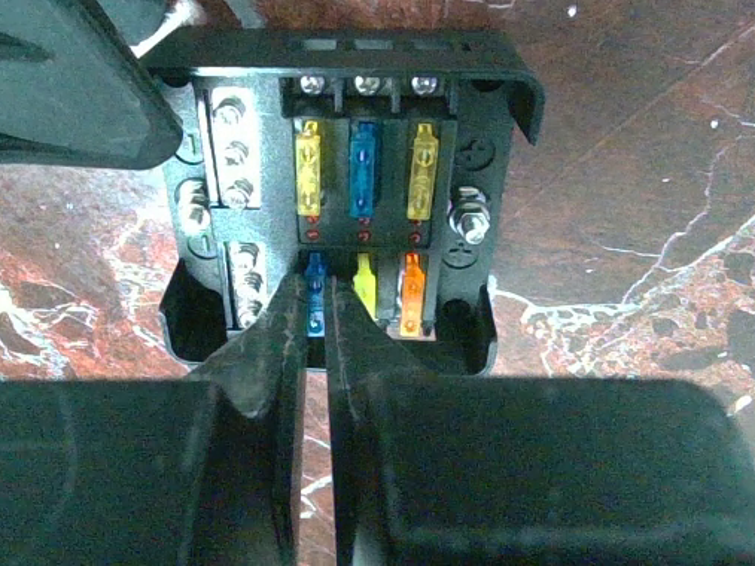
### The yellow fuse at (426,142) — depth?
0.121 m.

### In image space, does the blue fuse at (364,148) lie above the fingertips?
Yes.

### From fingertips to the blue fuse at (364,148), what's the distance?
0.043 m.

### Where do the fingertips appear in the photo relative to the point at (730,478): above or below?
Above.

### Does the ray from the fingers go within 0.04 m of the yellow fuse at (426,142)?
No.

